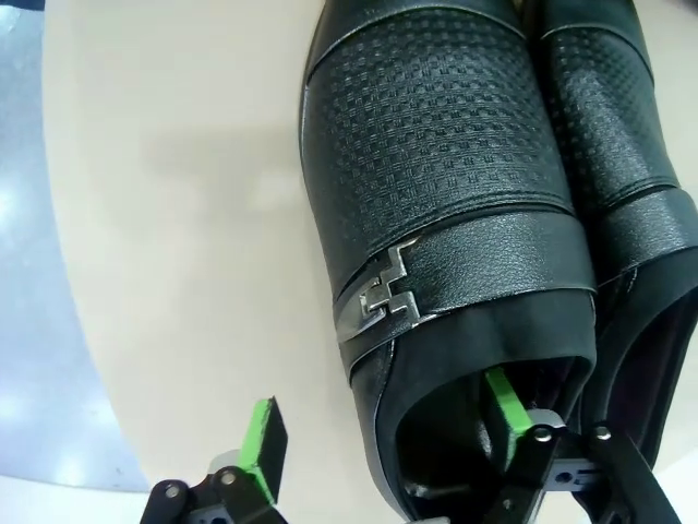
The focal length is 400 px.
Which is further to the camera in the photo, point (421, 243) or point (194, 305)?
point (194, 305)

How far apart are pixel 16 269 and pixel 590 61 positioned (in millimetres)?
1504

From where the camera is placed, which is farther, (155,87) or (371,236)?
(155,87)

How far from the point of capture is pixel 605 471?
8.0 centimetres

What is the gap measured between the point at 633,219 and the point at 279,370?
6.72 inches

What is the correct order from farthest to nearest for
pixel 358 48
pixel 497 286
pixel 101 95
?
pixel 101 95 > pixel 358 48 > pixel 497 286

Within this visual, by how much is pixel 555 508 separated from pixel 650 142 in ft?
1.056

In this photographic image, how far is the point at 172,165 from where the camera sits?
0.157 m

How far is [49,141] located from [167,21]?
0.261ft

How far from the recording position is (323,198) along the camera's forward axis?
13.7cm

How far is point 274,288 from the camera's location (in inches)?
7.13

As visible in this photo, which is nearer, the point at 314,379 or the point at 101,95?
the point at 101,95

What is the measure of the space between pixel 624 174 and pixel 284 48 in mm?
143

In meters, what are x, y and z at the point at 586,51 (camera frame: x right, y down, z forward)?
(0.094, -0.087, 0.123)

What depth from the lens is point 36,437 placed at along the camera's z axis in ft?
3.971

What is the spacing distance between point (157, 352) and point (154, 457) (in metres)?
0.078

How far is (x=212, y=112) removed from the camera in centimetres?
15.4

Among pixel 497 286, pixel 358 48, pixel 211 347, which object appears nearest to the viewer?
pixel 497 286

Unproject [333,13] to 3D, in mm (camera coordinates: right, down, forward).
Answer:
(-7, -94, 125)

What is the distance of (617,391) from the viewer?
168 mm

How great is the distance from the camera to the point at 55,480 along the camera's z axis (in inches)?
51.19

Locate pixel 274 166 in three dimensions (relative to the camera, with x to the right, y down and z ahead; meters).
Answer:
(-0.034, -0.044, 0.165)

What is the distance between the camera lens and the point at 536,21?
5.26 inches
